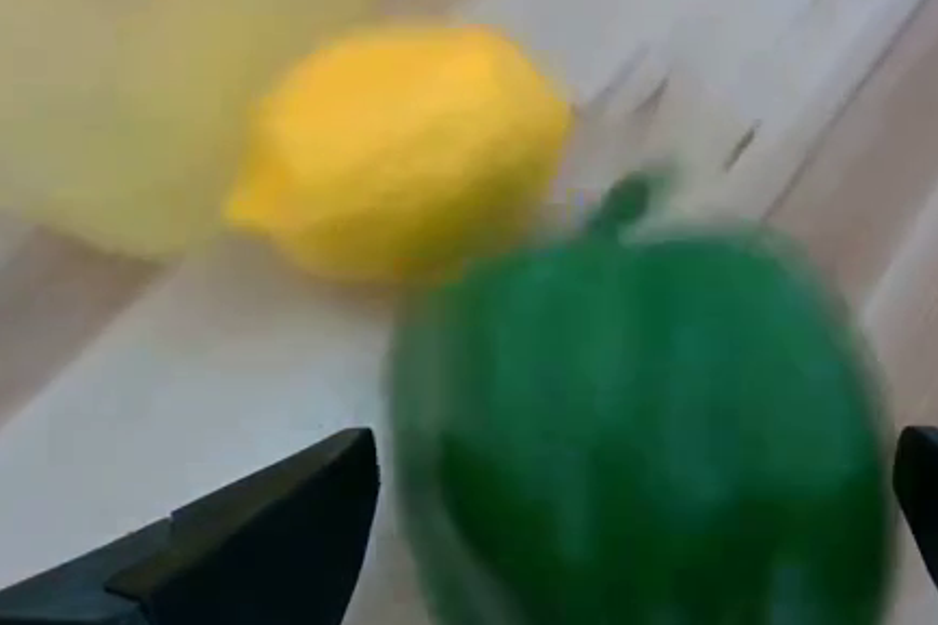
Prompt: Straight-line from the fingertips, is the yellow lemon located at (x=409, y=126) further than 130 mm away? (yes/no)
Response: No

Prompt: Find the green pepper in the image. Is the yellow lemon to the right or left of it?
Response: Left

Prompt: The green pepper remains still. In the picture, must the yellow lemon travel down or up to get to it?
Response: Down

